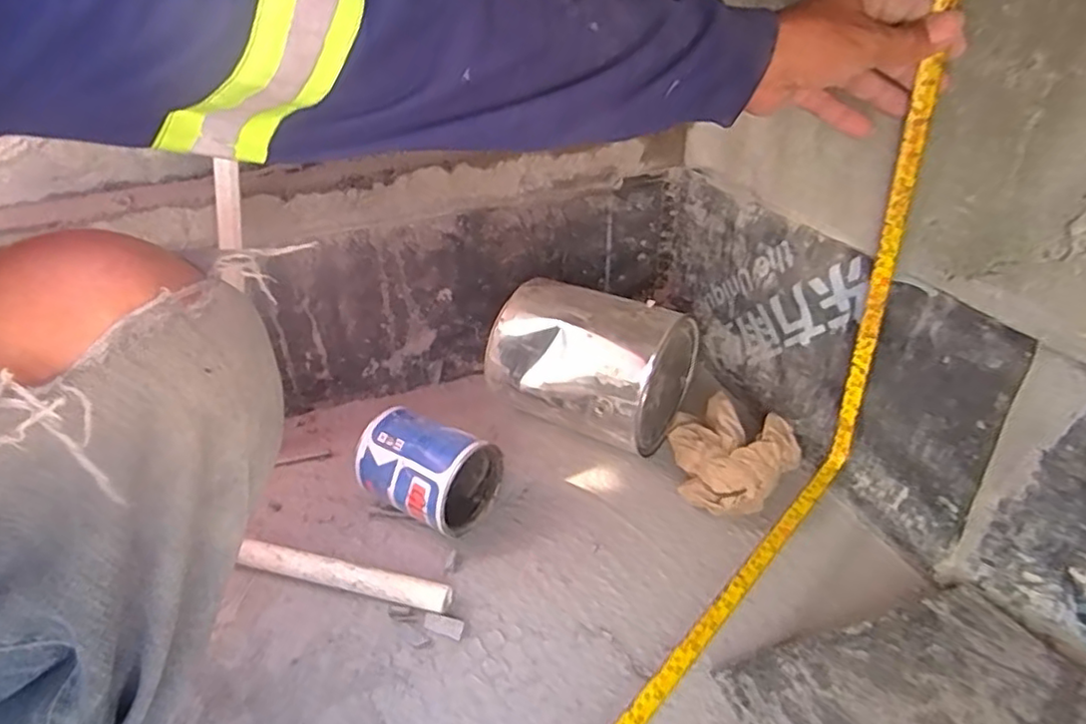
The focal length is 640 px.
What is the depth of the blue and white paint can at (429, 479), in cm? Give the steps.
Edges: (358, 440), (493, 498)
Physical span ≈ 15.6 cm
Span in the image = sqrt((493 - 358)^2 + (498 - 440)^2) = 147 px
Depth = focal length * physical span / span in the image = 640 * 15.6 / 147 = 67.9 cm
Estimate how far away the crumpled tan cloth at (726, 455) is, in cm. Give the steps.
Edges: (670, 450), (801, 450)
Physical span ≈ 13.6 cm
Span in the image = 801 - 670 = 131 px
Depth = focal length * physical span / span in the image = 640 * 13.6 / 131 = 66.4 cm
